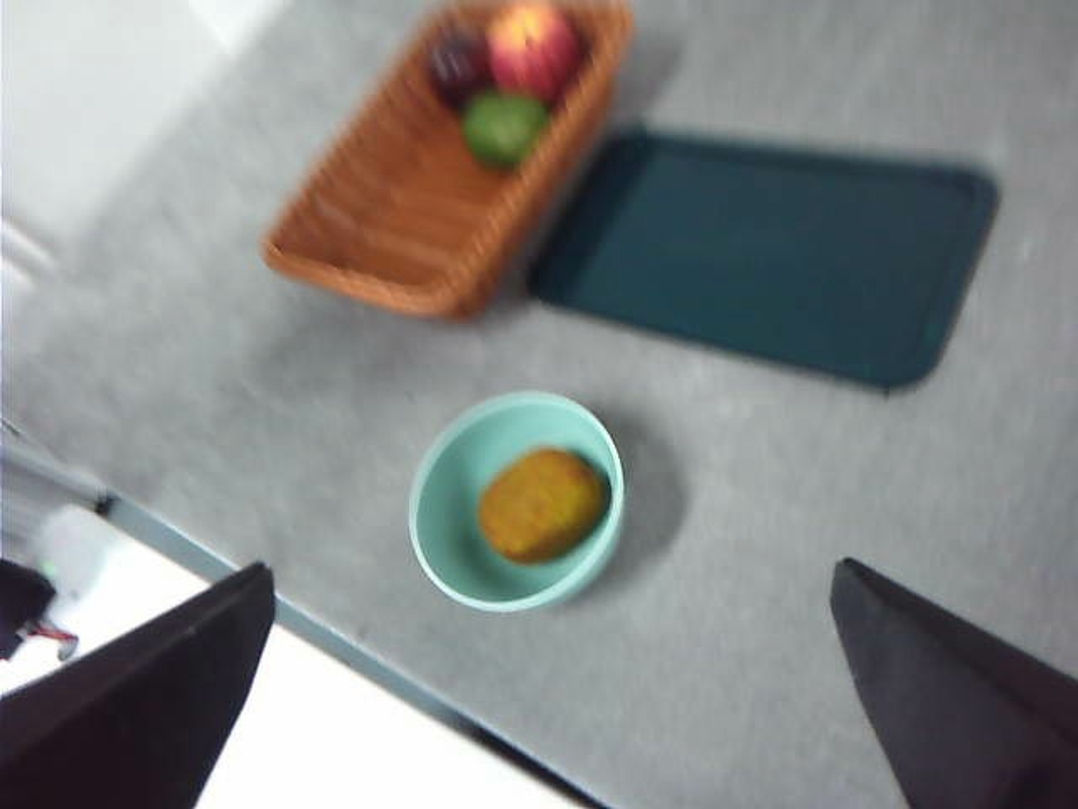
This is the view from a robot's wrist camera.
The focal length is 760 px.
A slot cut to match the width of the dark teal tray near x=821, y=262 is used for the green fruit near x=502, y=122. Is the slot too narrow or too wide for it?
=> too wide
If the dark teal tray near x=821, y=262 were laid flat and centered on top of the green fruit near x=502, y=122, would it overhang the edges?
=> yes
